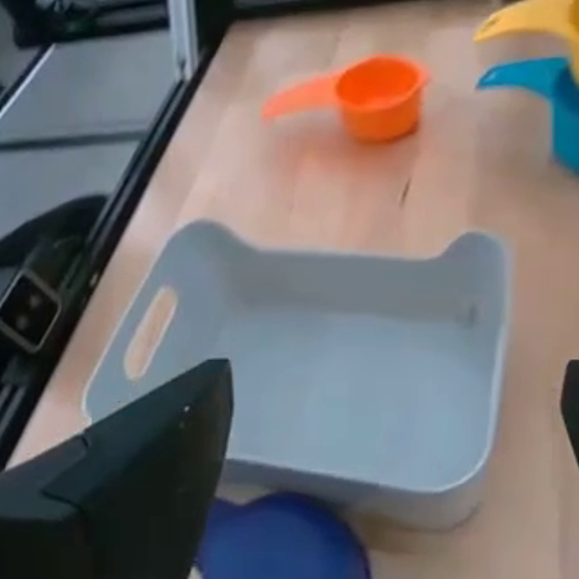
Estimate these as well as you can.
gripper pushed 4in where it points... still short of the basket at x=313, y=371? yes
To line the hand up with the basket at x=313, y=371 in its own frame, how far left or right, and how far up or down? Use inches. left: 1.3in and down: 4.5in
